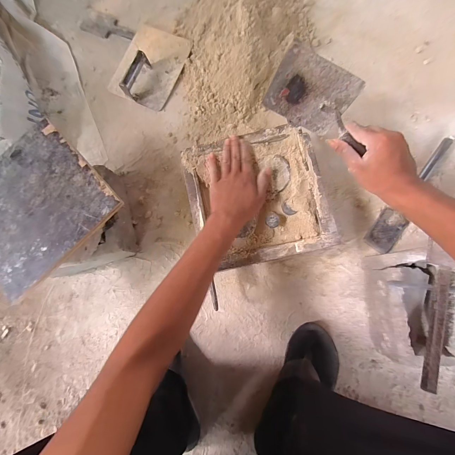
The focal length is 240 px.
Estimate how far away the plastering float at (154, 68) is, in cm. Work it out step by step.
Edge pixels: (167, 32), (134, 101)
Real size ≈ 19.6 cm
Apparent size = sqrt((167 - 134)^2 + (101 - 32)^2) = 76 px
Depth = focal length * real size / apparent size = 240 * 19.6 / 76 = 61.9 cm
